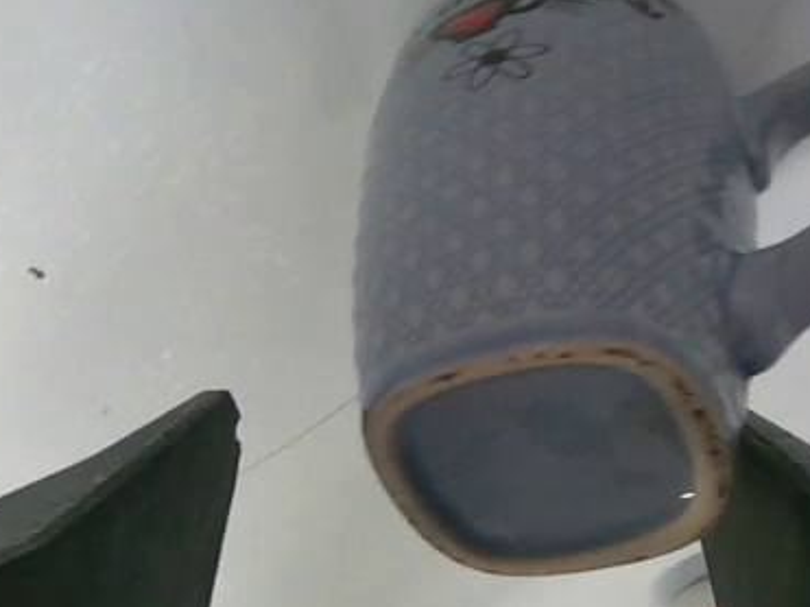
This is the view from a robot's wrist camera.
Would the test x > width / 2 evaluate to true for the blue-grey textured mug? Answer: Yes.
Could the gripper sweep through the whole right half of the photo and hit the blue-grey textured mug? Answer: Yes.
